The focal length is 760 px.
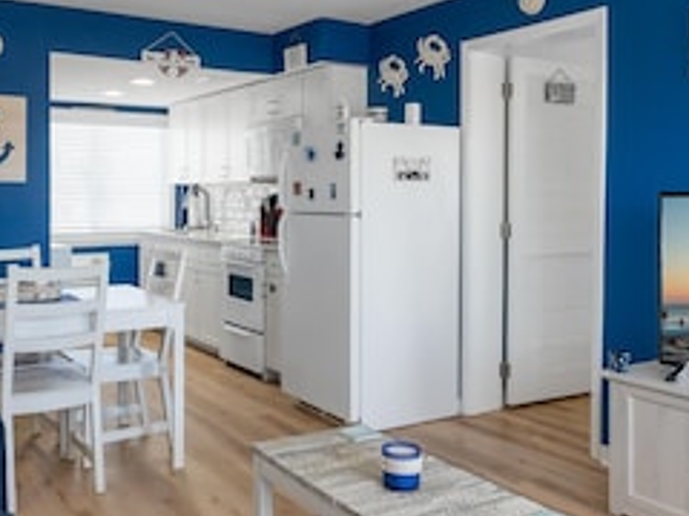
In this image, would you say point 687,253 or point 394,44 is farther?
point 394,44

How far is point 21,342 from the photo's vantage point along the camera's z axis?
3.08 meters

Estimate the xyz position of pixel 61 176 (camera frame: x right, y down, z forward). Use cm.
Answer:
(-279, -82, 724)

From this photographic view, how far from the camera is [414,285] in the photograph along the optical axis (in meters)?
4.34

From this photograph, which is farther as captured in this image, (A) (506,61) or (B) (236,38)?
(B) (236,38)

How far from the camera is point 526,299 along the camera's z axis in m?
4.63

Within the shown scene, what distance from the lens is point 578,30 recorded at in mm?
3819

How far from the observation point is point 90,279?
325cm

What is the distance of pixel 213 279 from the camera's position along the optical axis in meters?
5.80

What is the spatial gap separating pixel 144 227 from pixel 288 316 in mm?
3495

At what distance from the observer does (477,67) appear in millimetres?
4387

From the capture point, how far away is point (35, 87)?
4.46m

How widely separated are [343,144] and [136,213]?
4.12 m

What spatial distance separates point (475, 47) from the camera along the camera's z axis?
14.2 feet

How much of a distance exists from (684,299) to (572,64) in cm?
231

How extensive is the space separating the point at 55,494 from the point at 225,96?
12.5ft

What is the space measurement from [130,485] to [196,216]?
3.95 m

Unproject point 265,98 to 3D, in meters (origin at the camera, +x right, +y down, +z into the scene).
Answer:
(-0.61, -1.22, 5.61)

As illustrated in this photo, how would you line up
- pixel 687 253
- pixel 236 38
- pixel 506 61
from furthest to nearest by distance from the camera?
pixel 236 38
pixel 506 61
pixel 687 253

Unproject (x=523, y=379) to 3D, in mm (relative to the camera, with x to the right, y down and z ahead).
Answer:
(1036, 693, 4703)

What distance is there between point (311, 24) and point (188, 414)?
2.65 m

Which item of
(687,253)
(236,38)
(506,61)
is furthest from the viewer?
(236,38)

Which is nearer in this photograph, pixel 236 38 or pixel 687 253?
pixel 687 253
